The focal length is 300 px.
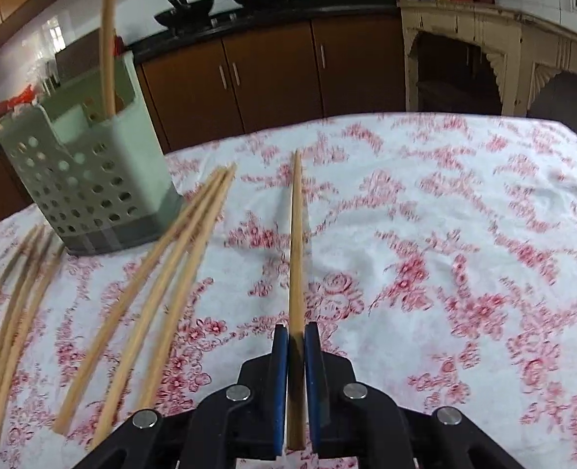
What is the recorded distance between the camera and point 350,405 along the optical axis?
7.0cm

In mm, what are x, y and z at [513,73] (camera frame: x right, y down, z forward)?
(527, -399, 494)

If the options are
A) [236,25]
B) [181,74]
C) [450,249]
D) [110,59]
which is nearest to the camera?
[110,59]

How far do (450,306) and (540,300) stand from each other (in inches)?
2.58

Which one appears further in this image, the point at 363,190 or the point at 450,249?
the point at 363,190

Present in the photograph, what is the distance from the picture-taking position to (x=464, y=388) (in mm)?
111

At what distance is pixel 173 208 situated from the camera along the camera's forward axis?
0.818 feet

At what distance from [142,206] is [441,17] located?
1041 mm

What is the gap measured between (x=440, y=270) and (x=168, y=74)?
1.386 metres

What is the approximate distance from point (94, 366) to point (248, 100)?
4.378 feet

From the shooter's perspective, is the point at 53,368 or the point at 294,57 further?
the point at 294,57

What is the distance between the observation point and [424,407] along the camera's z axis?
11.0 centimetres

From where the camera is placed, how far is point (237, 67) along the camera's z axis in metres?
1.176

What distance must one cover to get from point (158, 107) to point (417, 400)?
1.479 m

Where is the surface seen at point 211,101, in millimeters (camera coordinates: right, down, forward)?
(-351, -615, 1267)

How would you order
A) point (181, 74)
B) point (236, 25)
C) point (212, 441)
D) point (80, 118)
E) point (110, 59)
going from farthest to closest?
point (181, 74), point (236, 25), point (80, 118), point (110, 59), point (212, 441)

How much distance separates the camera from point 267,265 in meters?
0.193

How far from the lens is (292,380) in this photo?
111 millimetres

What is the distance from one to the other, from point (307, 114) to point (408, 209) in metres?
1.275

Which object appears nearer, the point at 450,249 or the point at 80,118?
the point at 450,249

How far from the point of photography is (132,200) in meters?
0.209

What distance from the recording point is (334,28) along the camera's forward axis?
1.083 meters

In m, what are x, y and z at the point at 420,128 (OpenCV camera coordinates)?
(0.154, -0.128, 0.319)
